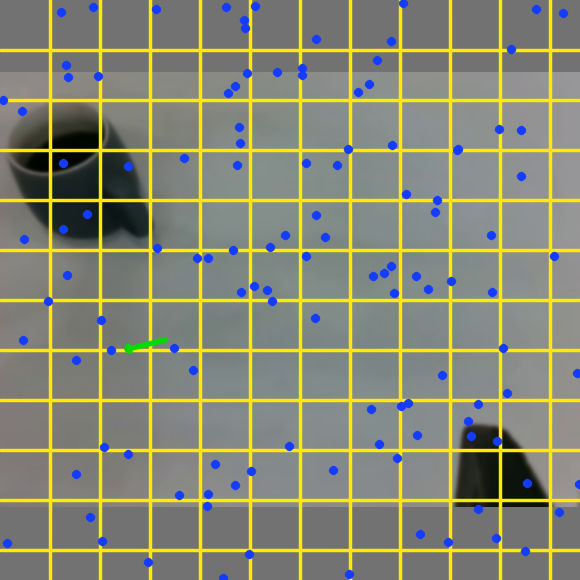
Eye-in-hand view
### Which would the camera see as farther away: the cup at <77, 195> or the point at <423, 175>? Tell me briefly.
The point at <423, 175>.

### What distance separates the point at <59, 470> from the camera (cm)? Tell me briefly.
Close to 47.8 cm.

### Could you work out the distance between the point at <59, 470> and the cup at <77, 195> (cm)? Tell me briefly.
roughly 21.9 cm

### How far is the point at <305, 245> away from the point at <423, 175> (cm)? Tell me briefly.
roughly 14.4 cm

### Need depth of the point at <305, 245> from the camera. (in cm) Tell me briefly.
Close to 58.2 cm.

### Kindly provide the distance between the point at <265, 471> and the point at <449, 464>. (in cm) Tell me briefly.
Straight line: 13.8 cm.

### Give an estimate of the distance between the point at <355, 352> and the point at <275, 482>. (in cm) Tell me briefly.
The distance is about 12.4 cm.

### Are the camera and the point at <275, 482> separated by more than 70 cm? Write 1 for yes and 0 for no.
0

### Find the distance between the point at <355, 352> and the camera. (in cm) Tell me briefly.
It's roughly 52.9 cm from the lens.

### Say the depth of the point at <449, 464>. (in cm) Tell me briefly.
The depth is 48.3 cm.

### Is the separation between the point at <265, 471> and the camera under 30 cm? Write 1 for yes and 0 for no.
0

